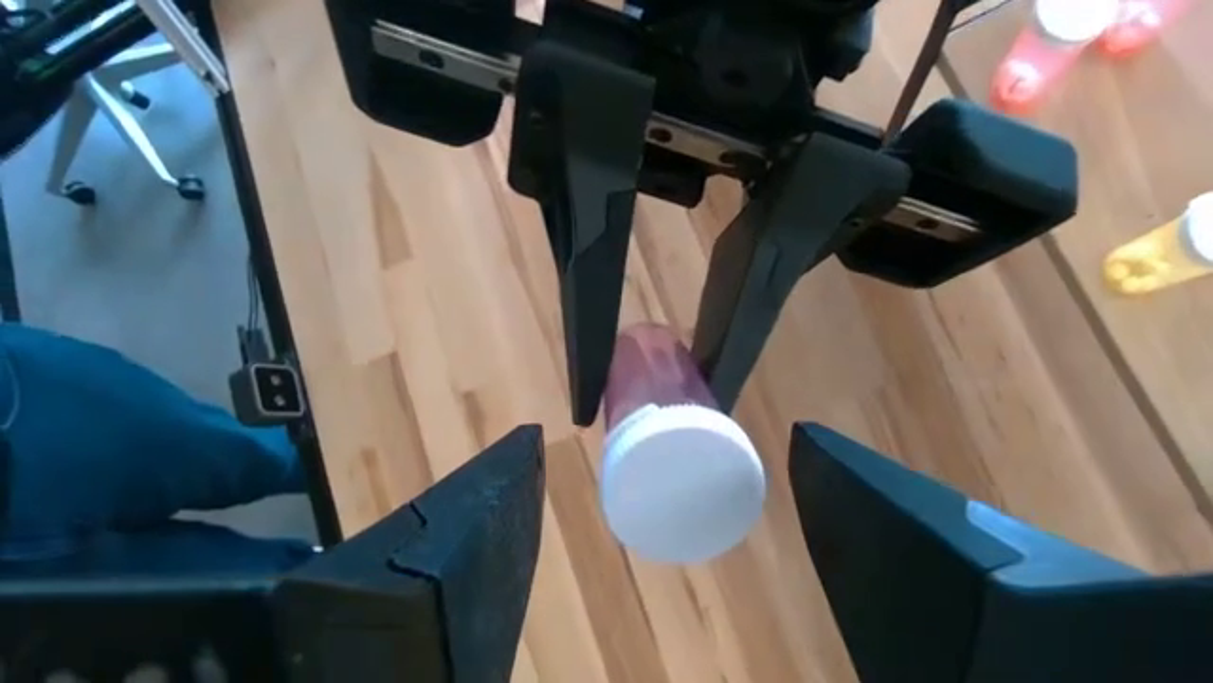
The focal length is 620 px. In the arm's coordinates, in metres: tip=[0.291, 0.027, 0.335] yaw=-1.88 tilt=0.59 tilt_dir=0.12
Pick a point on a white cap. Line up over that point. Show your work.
White cap: at (685, 486)
Spot straight below the gripper: (678, 446)
Gap right in the image ≈ 0.001 m
Gap up in the image ≈ -0.007 m
Image right, in the arm's axes = (cos(yaw), sin(yaw)) = (cos(-1.88), sin(-1.88)) = (-0.304, -0.953)
Image up, in the arm's axes = (-sin(yaw), cos(yaw)) = (0.953, -0.304)
Move = gap right · image right + gap up · image up = 0.001 · (-0.304, -0.953) + (-0.007) · (0.953, -0.304) = (-0.007, 0.001) m
New position = tip + move = (0.291, 0.027) + (-0.007, 0.001) = (0.284, 0.028) m
Distance to move = √((-0.007)² + 0.001²) = 0.007 m
Lined up to begin with (within 0.02 m)? 0.007 < 0.02, so yes
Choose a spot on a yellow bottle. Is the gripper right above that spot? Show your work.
Yellow bottle: at (1147, 257)
Spot straight below the gripper: (678, 446)
Gap right in the image ≈ 0.167 m
Gap up in the image ≈ 0.078 m
Image right, in the arm's axes = (cos(yaw), sin(yaw)) = (cos(-1.88), sin(-1.88)) = (-0.304, -0.953)
Image up, in the arm's axes = (-sin(yaw), cos(yaw)) = (0.953, -0.304)
Move = gap right · image right + gap up · image up = 0.167 · (-0.304, -0.953) + 0.078 · (0.953, -0.304) = (0.024, -0.183) m
New position = tip + move = (0.291, 0.027) + (0.024, -0.183) = (0.315, -0.156) m
Distance to move = √(0.024² + (-0.183)²) = 0.185 m
Lined up (within 0.02 m)? 0.185 ≥ 0.02, so no
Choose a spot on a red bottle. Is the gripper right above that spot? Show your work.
Red bottle: at (1033, 69)
Spot straight below the gripper: (678, 446)
Gap right in the image ≈ 0.129 m
Gap up in the image ≈ 0.162 m
Image right, in the arm's axes = (cos(yaw), sin(yaw)) = (cos(-1.88), sin(-1.88)) = (-0.304, -0.953)
Image up, in the arm's axes = (-sin(yaw), cos(yaw)) = (0.953, -0.304)
Move = gap right · image right + gap up · image up = 0.129 · (-0.304, -0.953) + 0.162 · (0.953, -0.304) = (0.115, -0.172) m
New position = tip + move = (0.291, 0.027) + (0.115, -0.172) = (0.406, -0.145) m
Distance to move = √(0.115² + (-0.172)²) = 0.207 m
Lined up (within 0.02 m)? 0.207 ≥ 0.02, so no
